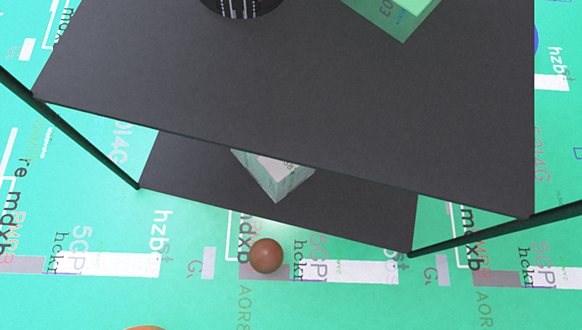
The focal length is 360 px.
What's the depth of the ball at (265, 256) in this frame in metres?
~0.385 metres

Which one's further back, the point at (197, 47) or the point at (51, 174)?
The point at (51, 174)

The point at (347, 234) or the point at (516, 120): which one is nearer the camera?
The point at (516, 120)

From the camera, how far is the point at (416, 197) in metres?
~0.454 metres

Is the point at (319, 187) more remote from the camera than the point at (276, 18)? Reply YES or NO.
YES

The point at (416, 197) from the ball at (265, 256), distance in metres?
~0.205 metres

